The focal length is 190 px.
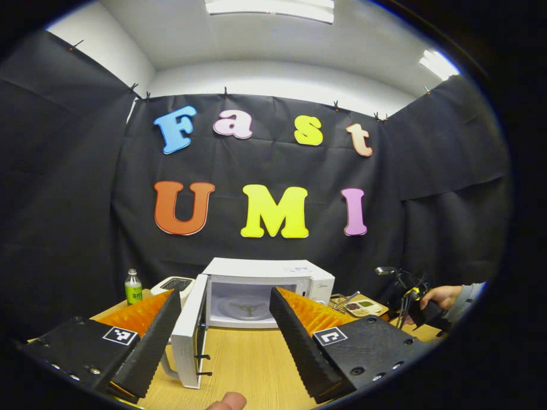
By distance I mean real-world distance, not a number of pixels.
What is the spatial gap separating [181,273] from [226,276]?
43.4 centimetres

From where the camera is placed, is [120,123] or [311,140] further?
[311,140]

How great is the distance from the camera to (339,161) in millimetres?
1044

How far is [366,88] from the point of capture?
4.189 feet

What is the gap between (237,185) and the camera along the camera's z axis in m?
0.91

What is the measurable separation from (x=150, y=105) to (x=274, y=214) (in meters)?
1.07

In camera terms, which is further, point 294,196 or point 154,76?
point 154,76

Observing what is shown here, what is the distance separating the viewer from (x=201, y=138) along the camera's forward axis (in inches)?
35.86

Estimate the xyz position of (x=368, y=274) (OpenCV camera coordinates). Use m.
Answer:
(0.582, 0.444, 0.955)

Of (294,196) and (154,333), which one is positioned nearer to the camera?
(154,333)

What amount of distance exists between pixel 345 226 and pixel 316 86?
1295mm

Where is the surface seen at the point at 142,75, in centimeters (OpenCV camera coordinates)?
(-117.9, -151.4, 111.1)

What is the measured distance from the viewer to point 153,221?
0.76m

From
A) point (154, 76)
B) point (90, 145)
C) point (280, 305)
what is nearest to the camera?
point (280, 305)

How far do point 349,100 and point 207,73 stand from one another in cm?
130.4

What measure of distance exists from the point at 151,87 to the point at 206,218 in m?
1.66

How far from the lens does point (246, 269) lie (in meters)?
0.57

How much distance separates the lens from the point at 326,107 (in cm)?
113.8

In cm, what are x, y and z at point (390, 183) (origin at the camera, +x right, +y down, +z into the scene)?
(77.8, -15.1, 106.4)

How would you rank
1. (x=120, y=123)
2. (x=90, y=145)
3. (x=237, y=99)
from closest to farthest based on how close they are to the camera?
1. (x=90, y=145)
2. (x=120, y=123)
3. (x=237, y=99)

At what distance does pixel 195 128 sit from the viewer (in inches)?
35.92

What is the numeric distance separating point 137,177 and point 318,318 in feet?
3.21

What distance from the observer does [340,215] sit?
0.96 meters
